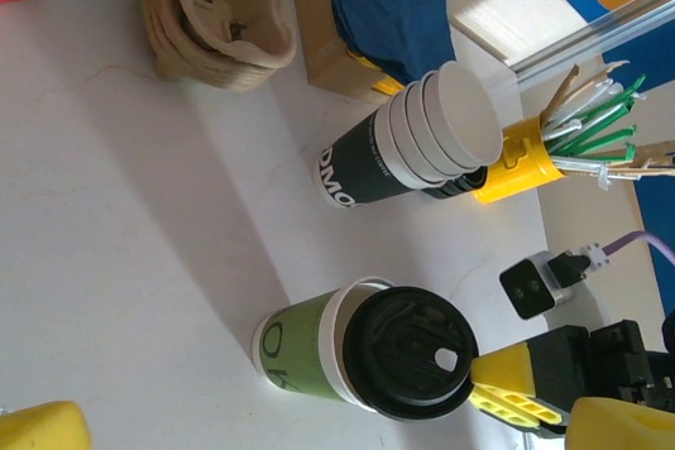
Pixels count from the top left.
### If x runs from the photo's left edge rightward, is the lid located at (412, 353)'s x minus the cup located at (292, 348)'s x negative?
No

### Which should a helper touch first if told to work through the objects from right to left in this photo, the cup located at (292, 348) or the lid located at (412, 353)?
The lid

